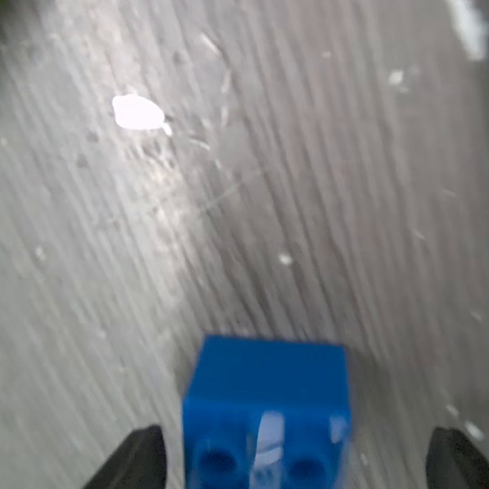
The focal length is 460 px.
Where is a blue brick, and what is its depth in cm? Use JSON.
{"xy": [268, 409], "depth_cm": 8.6}
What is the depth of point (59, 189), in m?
0.092
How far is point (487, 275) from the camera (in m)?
0.095
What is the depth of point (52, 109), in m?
0.087
